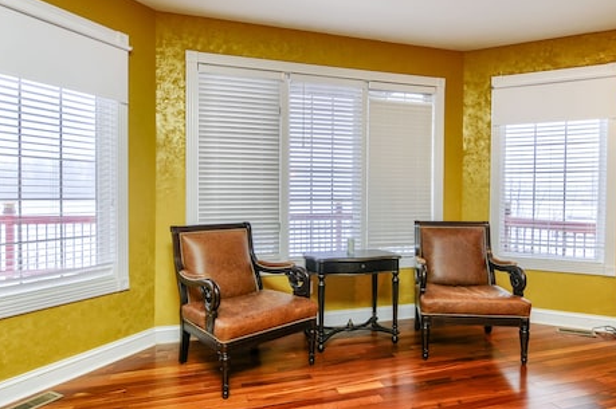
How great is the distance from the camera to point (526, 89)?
3949 mm

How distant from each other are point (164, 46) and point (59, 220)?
61.5 inches

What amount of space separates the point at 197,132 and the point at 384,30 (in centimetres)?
182

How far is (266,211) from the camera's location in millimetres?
3843

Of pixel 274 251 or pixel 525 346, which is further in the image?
pixel 274 251

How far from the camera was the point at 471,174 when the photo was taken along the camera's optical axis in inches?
169

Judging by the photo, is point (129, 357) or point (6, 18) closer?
point (6, 18)

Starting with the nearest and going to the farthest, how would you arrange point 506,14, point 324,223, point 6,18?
point 6,18
point 506,14
point 324,223

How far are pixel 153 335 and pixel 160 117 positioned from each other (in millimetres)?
1733

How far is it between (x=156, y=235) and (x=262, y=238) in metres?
0.84

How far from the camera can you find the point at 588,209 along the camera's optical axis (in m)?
3.71

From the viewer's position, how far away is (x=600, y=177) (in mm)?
3651

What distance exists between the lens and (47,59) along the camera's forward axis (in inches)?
112

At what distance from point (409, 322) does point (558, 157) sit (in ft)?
6.73

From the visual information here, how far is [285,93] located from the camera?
3.84 meters

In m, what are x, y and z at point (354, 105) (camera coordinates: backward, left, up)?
(-4.04, -0.44, 0.91)

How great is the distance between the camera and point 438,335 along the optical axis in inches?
146

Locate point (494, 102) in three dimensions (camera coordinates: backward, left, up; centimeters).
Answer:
(-413, -181, 99)

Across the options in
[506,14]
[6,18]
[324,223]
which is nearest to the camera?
[6,18]

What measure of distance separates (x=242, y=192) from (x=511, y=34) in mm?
2758

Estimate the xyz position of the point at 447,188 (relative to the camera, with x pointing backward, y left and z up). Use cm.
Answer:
(-430, -140, 16)

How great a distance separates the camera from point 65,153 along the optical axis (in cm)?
301

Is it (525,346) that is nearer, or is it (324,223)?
(525,346)
